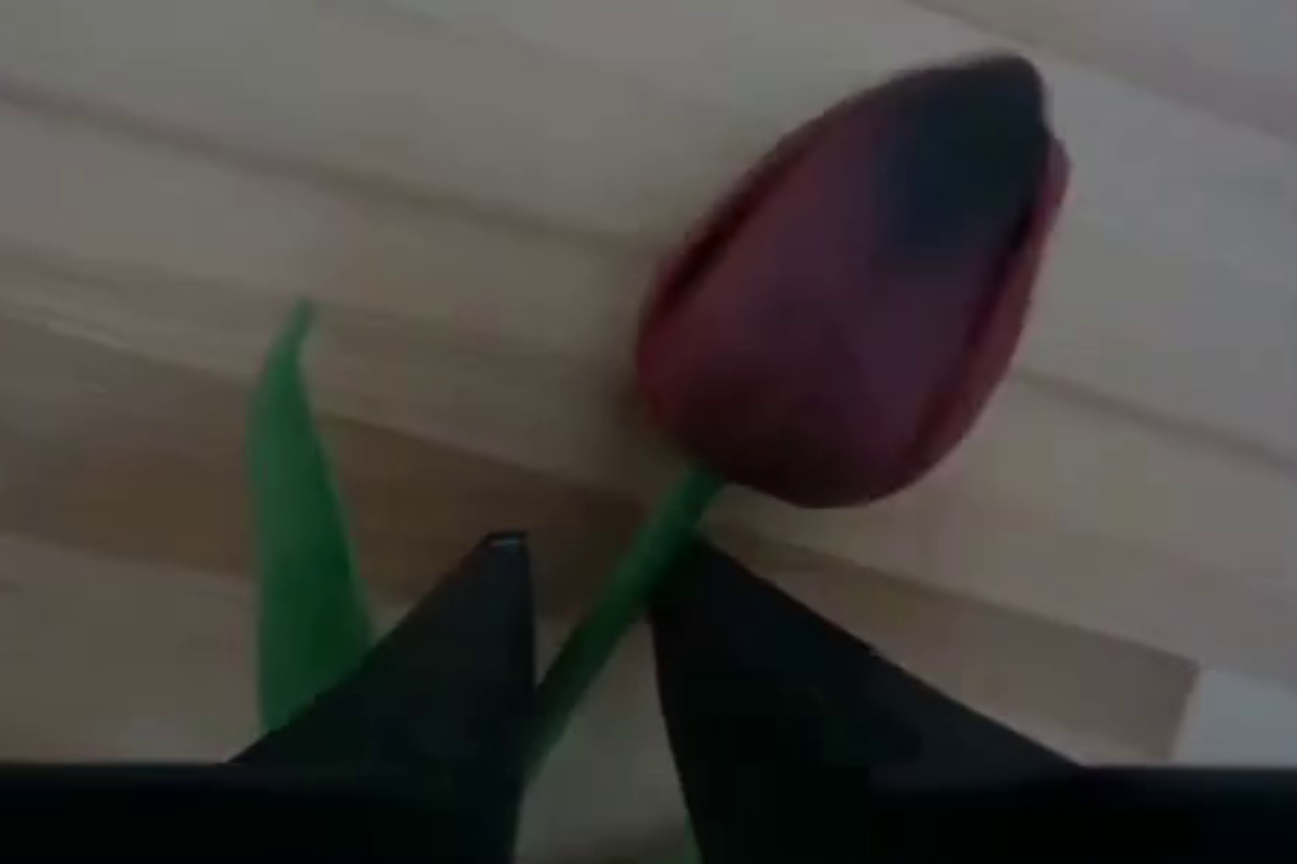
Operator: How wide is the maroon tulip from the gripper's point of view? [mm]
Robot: ~28 millimeters
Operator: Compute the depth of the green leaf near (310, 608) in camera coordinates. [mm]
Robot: ~107 millimeters
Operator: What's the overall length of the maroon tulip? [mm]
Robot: ~42 millimeters
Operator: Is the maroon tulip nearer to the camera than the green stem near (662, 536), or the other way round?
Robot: the maroon tulip
